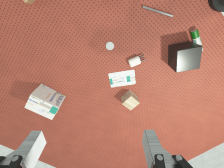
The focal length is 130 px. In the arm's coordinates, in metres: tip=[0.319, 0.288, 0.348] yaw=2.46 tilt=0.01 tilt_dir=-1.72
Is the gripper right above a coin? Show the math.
Coin: pixel (109, 46)
Where the gripper would land: (106, 54)
Gap right in the picture ≈ 0.012 m
Gap up in the picture ≈ 0.025 m
Picture right, in the arm's axes = (cos(yaw), sin(yaw)) = (cos(2.46), sin(2.46)) = (-0.777, 0.630)
Picture up, in the arm's axes = (-sin(yaw), cos(yaw)) = (-0.630, -0.777)
Move = gap right · picture right + gap up · picture up = 0.012 · (-0.777, 0.630) + 0.025 · (-0.630, -0.777) = (-0.025, -0.012) m
Goal = tip + move = (0.319, 0.288) + (-0.025, -0.012) = (0.294, 0.276) m
Length of the move = √((-0.025)² + (-0.012)²) = 0.028 m
Lined up (within 0.02 m)? 0.028 ≥ 0.02, so no
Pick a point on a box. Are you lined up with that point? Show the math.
Box: pixel (45, 101)
Where the gripper would land: (106, 54)
Gap right in the picture ≈ -0.189 m
Gap up in the picture ≈ -0.126 m
Picture right, in the arm's axes = (cos(yaw), sin(yaw)) = (cos(2.46), sin(2.46)) = (-0.777, 0.630)
Picture up, in the arm's axes = (-sin(yaw), cos(yaw)) = (-0.630, -0.777)
Move = gap right · picture right + gap up · picture up = -0.189 · (-0.777, 0.630) + (-0.126) · (-0.630, -0.777) = (0.226, -0.021) m
Goal = tip + move = (0.319, 0.288) + (0.226, -0.021) = (0.545, 0.267) m
Length of the move = √(0.226² + (-0.021)²) = 0.227 m
Lined up (within 0.02 m)? 0.227 ≥ 0.02, so no
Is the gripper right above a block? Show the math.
Block: pixel (130, 100)
Where the gripper would land: (106, 54)
Gap right in the picture ≈ 0.077 m
Gap up in the picture ≈ -0.142 m
Picture right, in the arm's axes = (cos(yaw), sin(yaw)) = (cos(2.46), sin(2.46)) = (-0.777, 0.630)
Picture up, in the arm's axes = (-sin(yaw), cos(yaw)) = (-0.630, -0.777)
Move = gap right · picture right + gap up · picture up = 0.077 · (-0.777, 0.630) + (-0.142) · (-0.630, -0.777) = (0.030, 0.159) m
Goal = tip + move = (0.319, 0.288) + (0.030, 0.159) = (0.349, 0.447) m
Length of the move = √(0.030² + 0.159²) = 0.162 m
Lined up (within 0.02 m)? 0.162 ≥ 0.02, so no
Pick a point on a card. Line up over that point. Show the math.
Card: pixel (122, 78)
Where the gripper would land: (106, 54)
Gap right in the picture ≈ 0.052 m
Gap up in the picture ≈ -0.083 m
Picture right, in the arm's axes = (cos(yaw), sin(yaw)) = (cos(2.46), sin(2.46)) = (-0.777, 0.630)
Picture up, in the arm's axes = (-sin(yaw), cos(yaw)) = (-0.630, -0.777)
Move = gap right · picture right + gap up · picture up = 0.052 · (-0.777, 0.630) + (-0.083) · (-0.630, -0.777) = (0.012, 0.097) m
Goal = tip + move = (0.319, 0.288) + (0.012, 0.097) = (0.331, 0.385) m
Length of the move = √(0.012² + 0.097²) = 0.098 m
Already lined up (within 0.02 m)? 0.098 ≥ 0.02, so no
